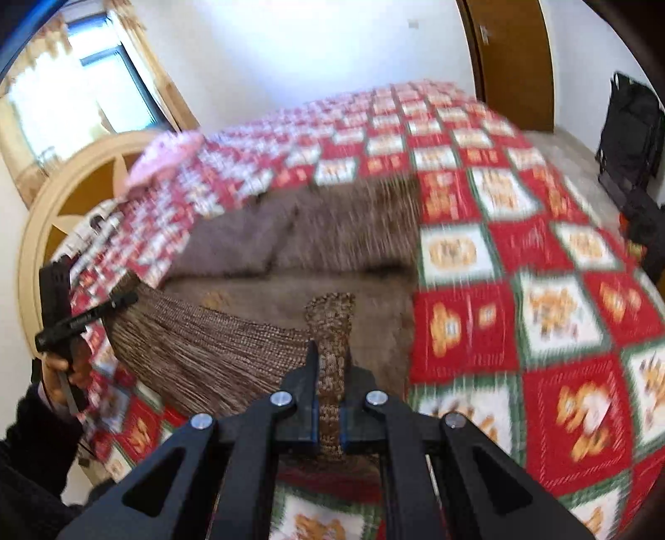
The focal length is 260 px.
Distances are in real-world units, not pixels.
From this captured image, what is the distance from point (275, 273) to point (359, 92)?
112.5cm

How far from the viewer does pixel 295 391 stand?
7.9 cm

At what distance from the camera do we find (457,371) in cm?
18.2

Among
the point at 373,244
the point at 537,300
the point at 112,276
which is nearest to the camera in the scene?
the point at 537,300

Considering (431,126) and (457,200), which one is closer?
(457,200)

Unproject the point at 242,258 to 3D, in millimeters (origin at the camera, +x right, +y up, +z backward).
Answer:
(-127, 17, -349)

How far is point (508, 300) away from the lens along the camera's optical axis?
0.209 metres

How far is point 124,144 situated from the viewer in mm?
1069

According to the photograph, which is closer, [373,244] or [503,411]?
[503,411]

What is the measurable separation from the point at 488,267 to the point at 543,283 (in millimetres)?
69

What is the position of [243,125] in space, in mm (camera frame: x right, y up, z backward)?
(-448, 754, -1121)

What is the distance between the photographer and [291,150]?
1.965 feet

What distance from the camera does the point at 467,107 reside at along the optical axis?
24.43 inches

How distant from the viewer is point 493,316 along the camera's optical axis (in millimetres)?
204

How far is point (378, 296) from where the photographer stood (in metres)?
0.252

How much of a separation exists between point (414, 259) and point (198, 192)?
584 millimetres

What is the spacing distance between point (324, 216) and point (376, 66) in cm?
205.1

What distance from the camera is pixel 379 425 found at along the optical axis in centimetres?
6.4

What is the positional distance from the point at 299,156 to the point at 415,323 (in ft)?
1.590

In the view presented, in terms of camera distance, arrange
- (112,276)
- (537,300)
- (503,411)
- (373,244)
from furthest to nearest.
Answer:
(112,276) → (373,244) → (537,300) → (503,411)

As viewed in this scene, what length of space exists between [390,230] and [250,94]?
2217 mm

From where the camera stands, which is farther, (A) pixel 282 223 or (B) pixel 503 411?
(A) pixel 282 223

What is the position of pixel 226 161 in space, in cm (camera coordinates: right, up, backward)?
(-32.9, 34.7, -71.1)
